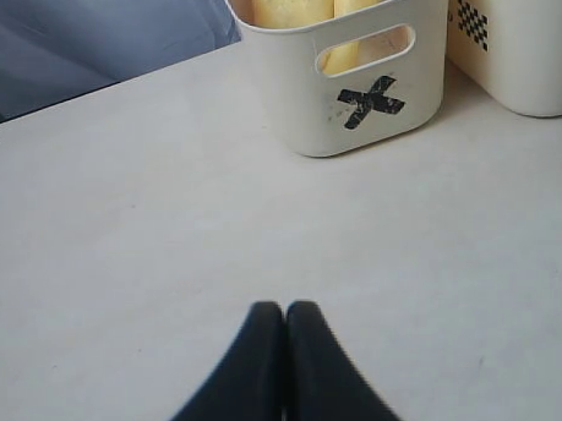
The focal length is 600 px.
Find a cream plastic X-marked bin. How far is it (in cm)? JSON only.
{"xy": [323, 115], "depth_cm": 49.8}
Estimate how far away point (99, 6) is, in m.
0.822
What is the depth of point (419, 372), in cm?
38.9
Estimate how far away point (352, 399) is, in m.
0.081
